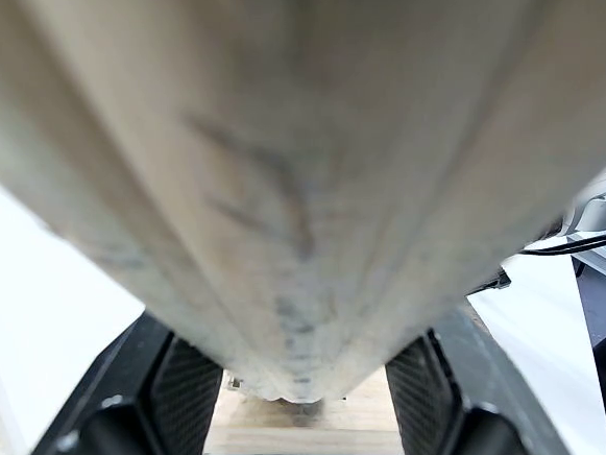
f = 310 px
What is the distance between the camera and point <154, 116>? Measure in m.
0.035 meters
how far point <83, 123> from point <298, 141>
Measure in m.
0.023 meters
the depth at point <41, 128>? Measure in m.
0.036 meters
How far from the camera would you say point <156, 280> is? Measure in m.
0.050 meters
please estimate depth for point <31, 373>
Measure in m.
0.156 meters
